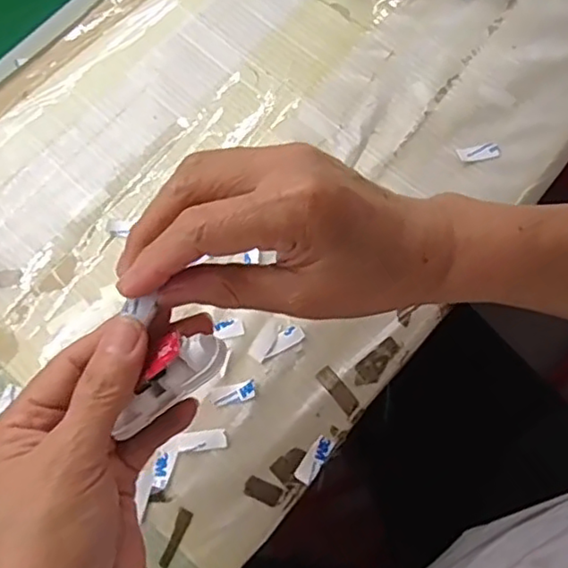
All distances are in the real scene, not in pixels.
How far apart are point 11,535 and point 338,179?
177 millimetres

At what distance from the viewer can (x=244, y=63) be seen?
433mm

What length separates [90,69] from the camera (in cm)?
43.4

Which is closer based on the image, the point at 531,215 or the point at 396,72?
the point at 531,215

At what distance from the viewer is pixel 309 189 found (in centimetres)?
24.0

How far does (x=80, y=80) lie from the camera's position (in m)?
0.432

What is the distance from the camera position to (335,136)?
1.358ft

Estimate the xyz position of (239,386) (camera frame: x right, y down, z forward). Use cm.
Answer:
(-2.5, 5.8, 37.0)

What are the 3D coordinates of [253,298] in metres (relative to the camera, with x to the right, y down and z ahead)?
(-0.013, 0.006, 0.267)

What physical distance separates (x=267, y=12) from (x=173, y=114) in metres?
0.106

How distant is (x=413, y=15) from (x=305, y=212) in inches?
10.77

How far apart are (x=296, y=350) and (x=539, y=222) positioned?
0.157m

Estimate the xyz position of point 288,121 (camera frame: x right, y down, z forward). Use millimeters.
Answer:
(3, -109, 418)

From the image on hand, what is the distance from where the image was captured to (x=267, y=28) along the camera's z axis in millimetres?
442

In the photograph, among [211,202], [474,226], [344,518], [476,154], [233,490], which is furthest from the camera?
[344,518]

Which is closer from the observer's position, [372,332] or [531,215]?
[531,215]

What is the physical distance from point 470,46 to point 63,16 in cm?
29.1

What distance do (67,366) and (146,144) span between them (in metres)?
0.192

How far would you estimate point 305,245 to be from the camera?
0.247 meters

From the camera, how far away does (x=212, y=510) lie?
353mm

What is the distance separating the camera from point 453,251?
276 mm

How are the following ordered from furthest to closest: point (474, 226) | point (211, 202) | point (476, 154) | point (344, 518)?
1. point (344, 518)
2. point (476, 154)
3. point (474, 226)
4. point (211, 202)
